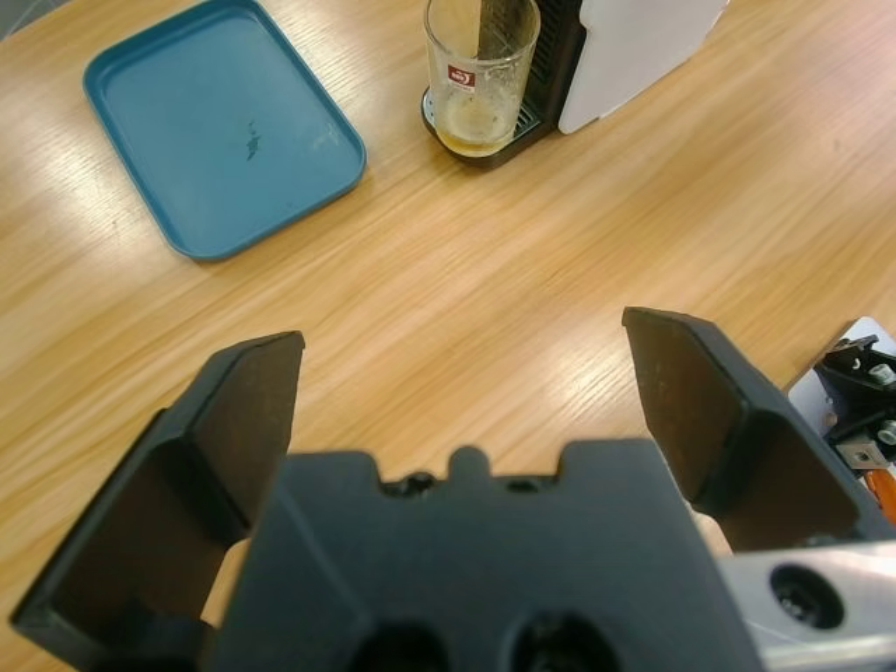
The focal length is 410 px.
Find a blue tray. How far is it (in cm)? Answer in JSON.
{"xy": [223, 125], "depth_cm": 35.1}
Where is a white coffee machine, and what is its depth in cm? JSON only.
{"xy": [630, 58], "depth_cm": 31.8}
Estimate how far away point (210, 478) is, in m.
0.077
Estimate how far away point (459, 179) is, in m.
0.352
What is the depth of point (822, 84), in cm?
39.4
